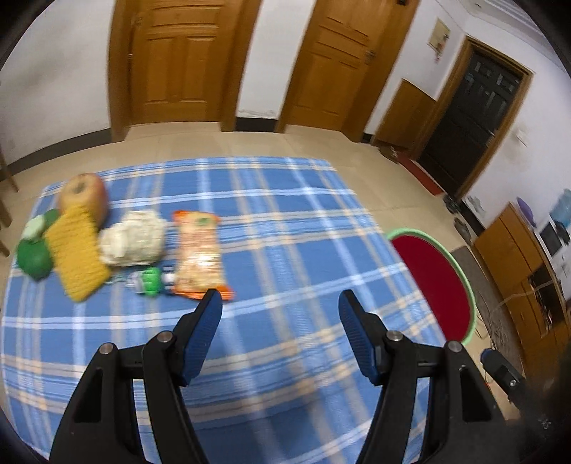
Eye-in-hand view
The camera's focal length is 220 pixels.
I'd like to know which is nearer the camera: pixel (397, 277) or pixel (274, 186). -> Pixel (397, 277)
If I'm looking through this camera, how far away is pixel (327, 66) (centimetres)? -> Approximately 151.4 cm
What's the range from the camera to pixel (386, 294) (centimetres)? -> Approximately 23.8 cm
